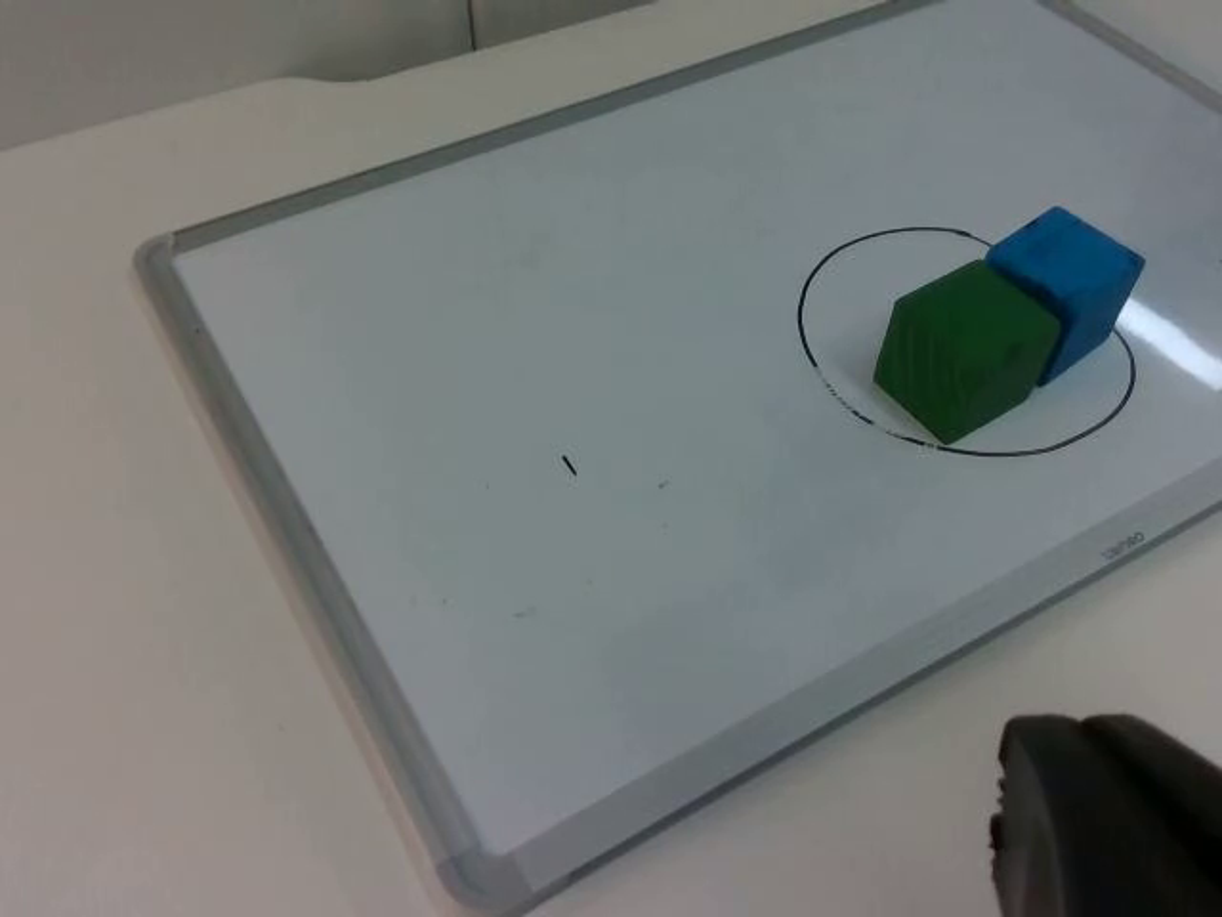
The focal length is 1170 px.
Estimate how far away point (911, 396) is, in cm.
51.3
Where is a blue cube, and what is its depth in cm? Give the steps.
Location: (1072, 281)
Opposite edges: (1028, 224), (1104, 341)
Apparent span = √((1104 − 1028)² + (341 − 224)²) = 140 px
True span ≈ 6.6 cm
Distance = focal length × true span / apparent span = 1170 × 6.6 / 140 = 55.2 cm
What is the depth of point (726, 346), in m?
0.551
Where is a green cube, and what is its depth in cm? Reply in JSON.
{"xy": [969, 350], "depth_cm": 47.8}
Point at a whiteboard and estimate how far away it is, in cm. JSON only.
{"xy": [573, 306], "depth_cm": 57.0}
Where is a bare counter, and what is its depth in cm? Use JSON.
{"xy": [115, 575], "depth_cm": 46.8}
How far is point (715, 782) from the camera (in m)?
0.410
